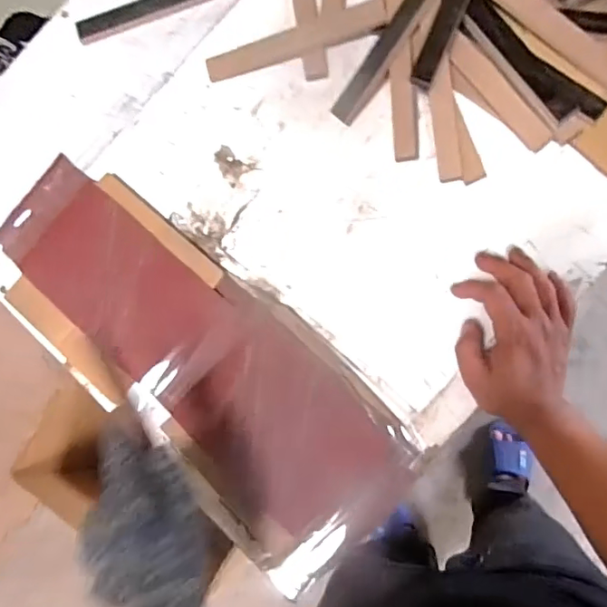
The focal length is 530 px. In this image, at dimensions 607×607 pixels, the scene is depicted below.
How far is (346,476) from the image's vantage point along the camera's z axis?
0.449 m

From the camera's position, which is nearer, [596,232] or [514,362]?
[514,362]

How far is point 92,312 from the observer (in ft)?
1.722

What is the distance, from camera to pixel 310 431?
0.463 m

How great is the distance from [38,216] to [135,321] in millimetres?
155

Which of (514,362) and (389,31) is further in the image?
(389,31)

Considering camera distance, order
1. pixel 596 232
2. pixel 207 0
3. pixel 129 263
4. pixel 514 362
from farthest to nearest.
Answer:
1. pixel 207 0
2. pixel 129 263
3. pixel 596 232
4. pixel 514 362

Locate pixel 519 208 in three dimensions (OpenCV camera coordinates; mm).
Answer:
(195, -82, 488)

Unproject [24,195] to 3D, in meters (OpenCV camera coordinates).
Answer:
(-0.286, -0.107, 0.580)

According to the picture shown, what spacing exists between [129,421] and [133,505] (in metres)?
0.065

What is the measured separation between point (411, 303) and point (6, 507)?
4.476 feet

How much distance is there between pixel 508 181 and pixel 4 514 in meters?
1.471

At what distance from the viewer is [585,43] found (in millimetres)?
479

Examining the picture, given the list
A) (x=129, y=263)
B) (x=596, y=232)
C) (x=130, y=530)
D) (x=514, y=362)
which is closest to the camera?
(x=130, y=530)

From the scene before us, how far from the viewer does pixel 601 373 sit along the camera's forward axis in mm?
1215

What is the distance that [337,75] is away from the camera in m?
0.541

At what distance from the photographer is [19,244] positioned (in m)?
0.560

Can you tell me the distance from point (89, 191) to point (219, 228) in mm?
142

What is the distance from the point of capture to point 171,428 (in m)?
0.497

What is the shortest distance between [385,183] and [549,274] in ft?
0.549

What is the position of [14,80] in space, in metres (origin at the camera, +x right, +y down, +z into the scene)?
(-0.297, -0.224, 0.596)

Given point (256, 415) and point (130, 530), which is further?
point (256, 415)

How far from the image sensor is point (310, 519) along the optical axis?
45.1 centimetres
